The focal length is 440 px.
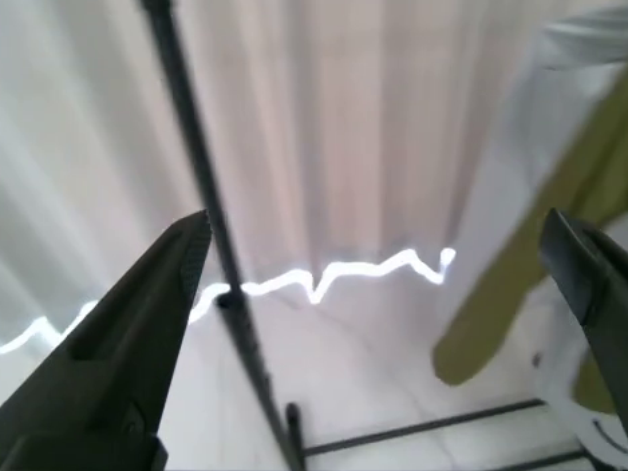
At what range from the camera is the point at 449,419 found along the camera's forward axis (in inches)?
44.01

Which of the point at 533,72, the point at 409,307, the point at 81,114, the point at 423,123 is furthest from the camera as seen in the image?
the point at 409,307

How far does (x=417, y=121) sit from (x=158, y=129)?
65.4 cm

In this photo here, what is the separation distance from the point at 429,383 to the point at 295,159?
2.341 feet

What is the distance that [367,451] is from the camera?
1083 mm

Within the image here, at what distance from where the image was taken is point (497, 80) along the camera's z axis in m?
1.08

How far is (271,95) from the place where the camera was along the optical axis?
1016 mm

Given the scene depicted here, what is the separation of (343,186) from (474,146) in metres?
0.39

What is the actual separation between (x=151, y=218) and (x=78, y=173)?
7.85 inches

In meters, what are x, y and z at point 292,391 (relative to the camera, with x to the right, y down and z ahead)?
(-0.059, 0.436, 1.212)

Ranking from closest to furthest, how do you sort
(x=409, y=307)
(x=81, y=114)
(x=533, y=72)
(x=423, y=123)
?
1. (x=533, y=72)
2. (x=81, y=114)
3. (x=423, y=123)
4. (x=409, y=307)

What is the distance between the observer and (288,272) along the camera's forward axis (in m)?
1.47

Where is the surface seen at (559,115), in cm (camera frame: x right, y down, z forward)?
(31.1, -15.2, 52.8)

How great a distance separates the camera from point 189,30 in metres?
0.89

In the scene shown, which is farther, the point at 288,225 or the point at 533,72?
the point at 288,225

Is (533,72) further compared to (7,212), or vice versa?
(7,212)

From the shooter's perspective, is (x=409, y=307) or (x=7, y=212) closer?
(x=7, y=212)

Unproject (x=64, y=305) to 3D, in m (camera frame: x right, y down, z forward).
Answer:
(-0.762, 0.216, 1.366)

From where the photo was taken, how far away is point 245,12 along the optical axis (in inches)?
34.83

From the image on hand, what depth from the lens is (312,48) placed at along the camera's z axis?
963mm

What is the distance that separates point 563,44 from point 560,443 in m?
0.98

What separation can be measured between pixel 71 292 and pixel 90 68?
753mm

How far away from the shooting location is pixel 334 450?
1.09 meters
